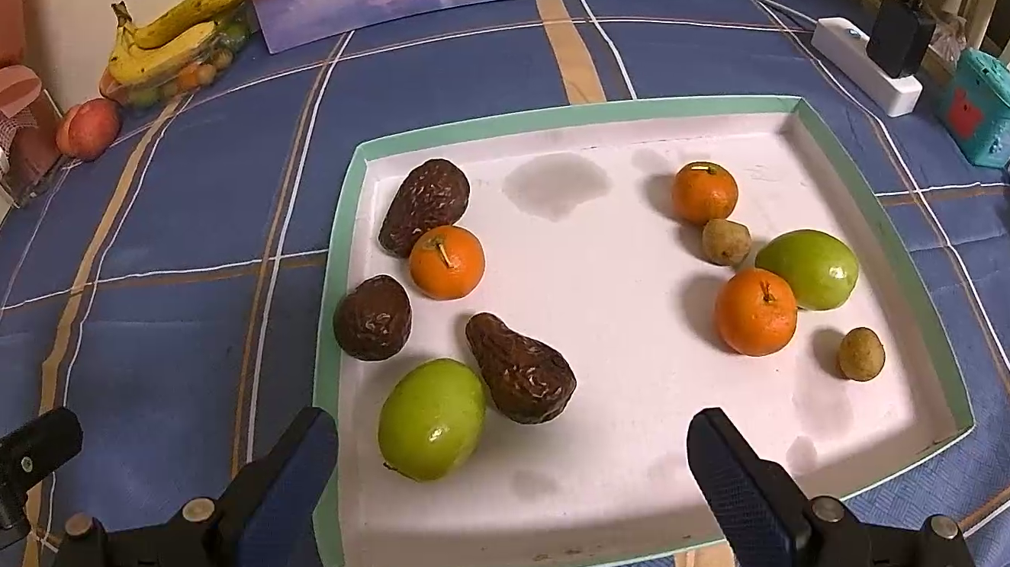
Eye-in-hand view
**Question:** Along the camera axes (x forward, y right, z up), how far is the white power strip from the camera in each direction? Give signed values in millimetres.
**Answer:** (309, 302, 228)

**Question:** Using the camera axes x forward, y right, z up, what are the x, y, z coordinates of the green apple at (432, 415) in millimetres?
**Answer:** (167, -28, -49)

